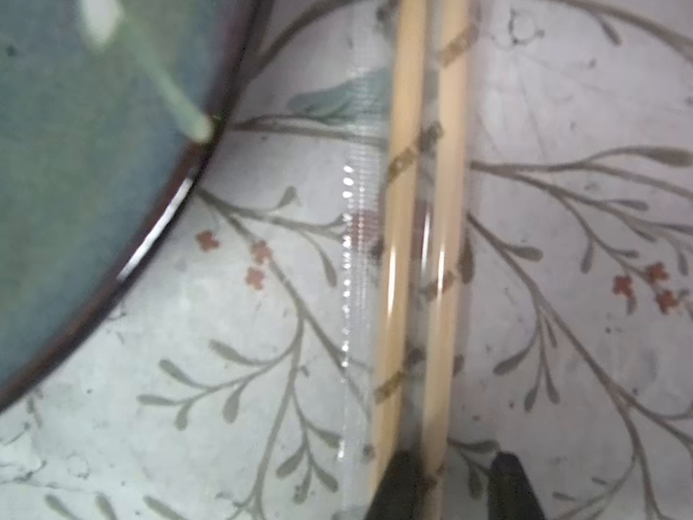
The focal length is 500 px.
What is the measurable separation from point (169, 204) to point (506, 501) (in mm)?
65

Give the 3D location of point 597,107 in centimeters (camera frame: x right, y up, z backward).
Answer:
(4.2, 2.4, -7.6)

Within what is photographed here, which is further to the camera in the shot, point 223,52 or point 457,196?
point 457,196

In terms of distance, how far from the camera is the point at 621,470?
95 millimetres

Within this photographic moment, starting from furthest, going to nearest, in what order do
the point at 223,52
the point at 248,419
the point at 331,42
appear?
the point at 248,419, the point at 331,42, the point at 223,52

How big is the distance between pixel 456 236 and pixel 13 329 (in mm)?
65

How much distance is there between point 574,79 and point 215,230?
0.068 meters

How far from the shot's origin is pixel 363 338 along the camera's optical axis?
3.86 inches

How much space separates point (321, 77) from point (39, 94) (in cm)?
4.0

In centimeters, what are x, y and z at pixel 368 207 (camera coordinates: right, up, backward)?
(0.4, 0.9, -9.0)

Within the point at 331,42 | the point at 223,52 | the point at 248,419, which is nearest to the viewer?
the point at 223,52

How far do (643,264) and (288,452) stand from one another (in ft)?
0.252

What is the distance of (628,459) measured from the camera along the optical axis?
9.3cm

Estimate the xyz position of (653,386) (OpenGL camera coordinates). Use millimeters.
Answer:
(58, -23, -88)

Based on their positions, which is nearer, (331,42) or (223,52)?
(223,52)

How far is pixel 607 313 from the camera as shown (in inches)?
3.39

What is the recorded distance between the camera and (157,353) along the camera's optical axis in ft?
0.355

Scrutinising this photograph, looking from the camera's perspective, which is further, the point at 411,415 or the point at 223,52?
the point at 411,415

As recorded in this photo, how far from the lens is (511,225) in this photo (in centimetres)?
8.5

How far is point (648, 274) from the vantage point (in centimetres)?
8.2

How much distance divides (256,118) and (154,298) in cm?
3.8

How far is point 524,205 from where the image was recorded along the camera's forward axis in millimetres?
84

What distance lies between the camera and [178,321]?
0.345 ft
